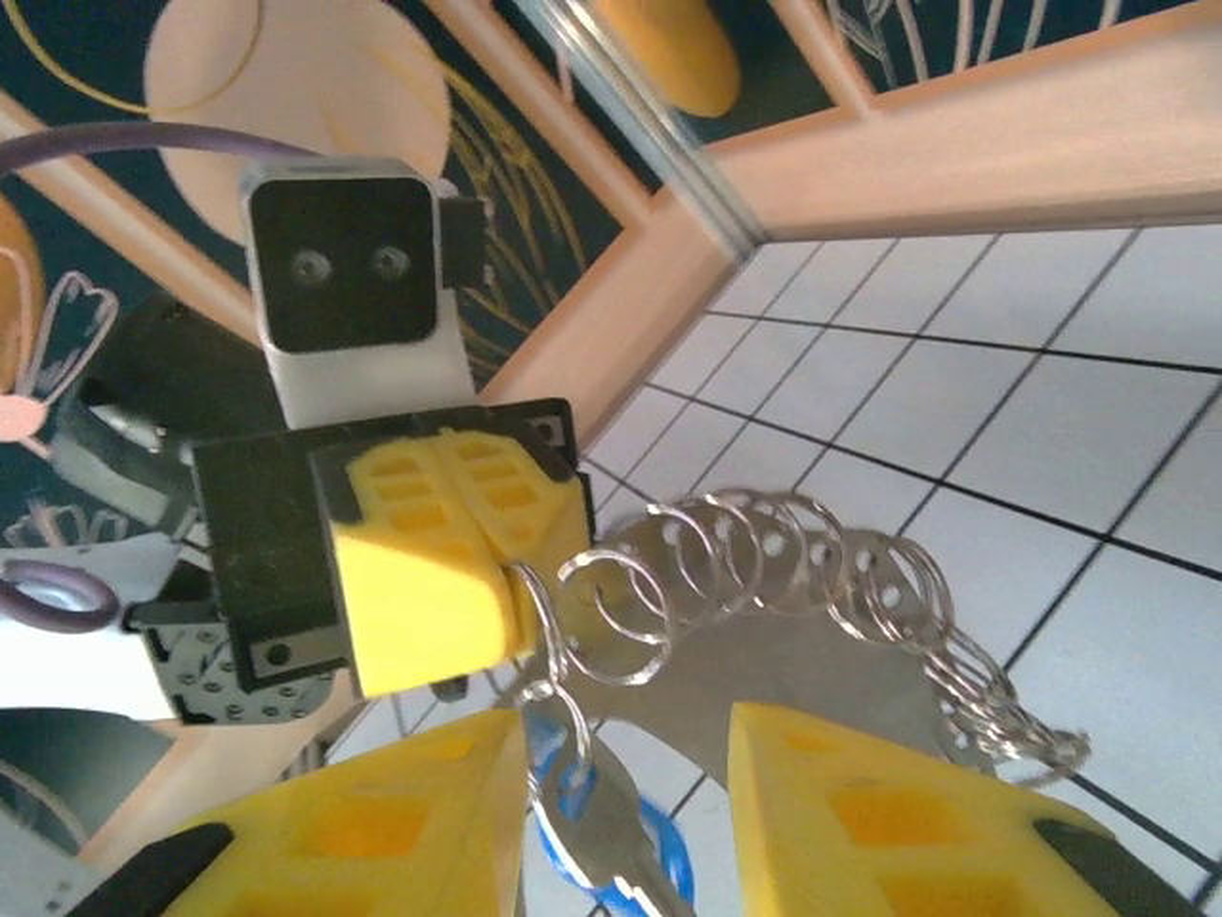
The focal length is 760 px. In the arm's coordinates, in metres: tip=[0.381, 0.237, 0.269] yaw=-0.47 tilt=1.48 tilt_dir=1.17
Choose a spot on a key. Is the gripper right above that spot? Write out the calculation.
Key: pixel (604, 849)
Spot straight below the gripper: below the picture
Error right in the picture ~ -0.029 m
Error up in the picture ~ 0.011 m
Picture right, in the arm's axes = (cos(yaw), sin(yaw)) = (cos(-0.47), sin(-0.47)) = (0.892, -0.453)
Picture up, in the arm's axes = (-sin(yaw), cos(yaw)) = (0.453, 0.892)
Move = error right * picture right + error up * picture up = -0.029 * (0.892, -0.453) + 0.011 * (0.453, 0.892) = (-0.021, 0.023) m
Goal = tip + move = (0.381, 0.237) + (-0.021, 0.023) = (0.360, 0.260) m
Distance to move = sqrt((-0.021)**2 + 0.023**2) = 0.031 m
Lined up (within 0.02 m)? 0.031 >= 0.02, so no
